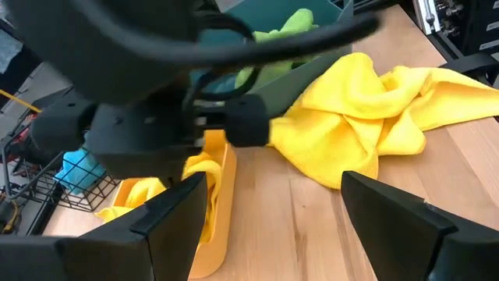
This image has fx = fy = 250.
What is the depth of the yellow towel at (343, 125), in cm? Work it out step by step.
Physical size ≈ 22.1 cm
Edges: (285, 156), (450, 70)
Size in pixels = √((450 - 285)² + (156 - 70)²) = 186 px
Depth = focal length · physical size / size in pixels = 250 · 22.1 / 186 = 29.7 cm
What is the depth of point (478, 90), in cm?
27.8
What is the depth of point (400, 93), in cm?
28.1
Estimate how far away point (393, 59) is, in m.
0.377
